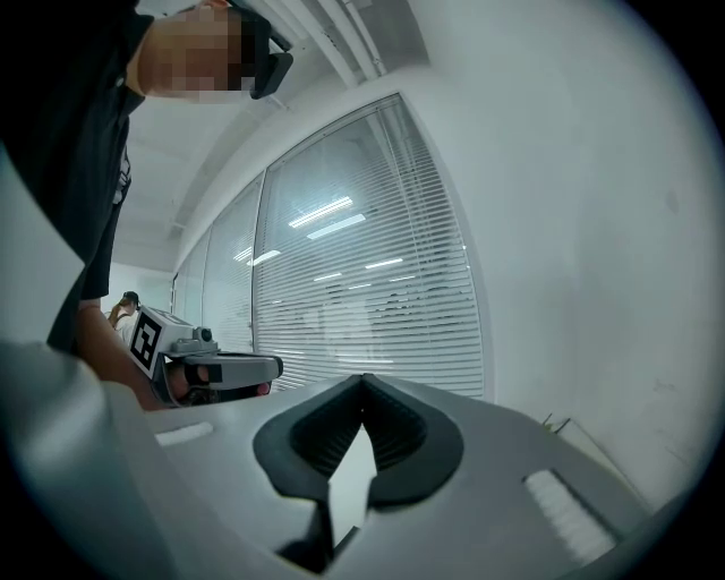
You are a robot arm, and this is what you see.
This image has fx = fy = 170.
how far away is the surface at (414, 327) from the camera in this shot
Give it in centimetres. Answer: 53.6 centimetres.
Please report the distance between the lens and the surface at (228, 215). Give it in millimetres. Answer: 1371 millimetres.
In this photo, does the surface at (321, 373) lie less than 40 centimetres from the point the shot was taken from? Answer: Nope.
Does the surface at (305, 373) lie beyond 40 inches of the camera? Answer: Nope.
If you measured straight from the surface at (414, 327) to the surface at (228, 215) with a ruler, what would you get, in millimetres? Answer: 1925 millimetres.
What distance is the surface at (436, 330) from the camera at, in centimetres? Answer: 50.4 centimetres.
